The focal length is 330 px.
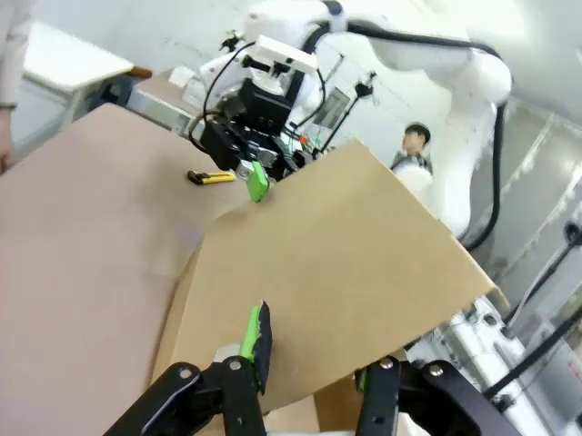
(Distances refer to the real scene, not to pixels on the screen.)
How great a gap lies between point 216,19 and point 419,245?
2.979 metres

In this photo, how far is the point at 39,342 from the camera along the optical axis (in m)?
0.205

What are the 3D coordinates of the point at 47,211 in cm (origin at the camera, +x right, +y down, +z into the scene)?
(-29.4, -1.4, 31.9)

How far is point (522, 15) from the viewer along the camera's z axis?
1.577 m

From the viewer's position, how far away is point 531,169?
2.412m

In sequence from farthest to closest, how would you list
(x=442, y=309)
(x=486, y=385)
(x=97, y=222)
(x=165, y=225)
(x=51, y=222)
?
(x=486, y=385), (x=165, y=225), (x=97, y=222), (x=51, y=222), (x=442, y=309)

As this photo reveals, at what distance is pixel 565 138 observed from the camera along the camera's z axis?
216.4 cm

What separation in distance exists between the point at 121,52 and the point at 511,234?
3.783 meters

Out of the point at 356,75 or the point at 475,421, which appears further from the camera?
the point at 356,75

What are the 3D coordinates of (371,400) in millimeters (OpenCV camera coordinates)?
(23, 51, 84)

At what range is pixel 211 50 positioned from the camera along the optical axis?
2.564 metres

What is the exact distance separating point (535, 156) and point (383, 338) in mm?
3251

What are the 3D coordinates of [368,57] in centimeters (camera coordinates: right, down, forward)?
(75.4, -162.7, 289.8)

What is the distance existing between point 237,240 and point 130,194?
27.0cm

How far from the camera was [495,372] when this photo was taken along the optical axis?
0.751m

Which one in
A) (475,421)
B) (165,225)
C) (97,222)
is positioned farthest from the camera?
(165,225)

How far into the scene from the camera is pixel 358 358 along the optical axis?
11.1cm

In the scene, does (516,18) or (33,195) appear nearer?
(33,195)

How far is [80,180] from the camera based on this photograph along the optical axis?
400mm

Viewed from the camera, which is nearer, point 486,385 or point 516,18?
point 486,385

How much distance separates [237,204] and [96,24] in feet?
7.868

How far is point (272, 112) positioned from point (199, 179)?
0.934 feet

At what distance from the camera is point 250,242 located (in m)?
0.256
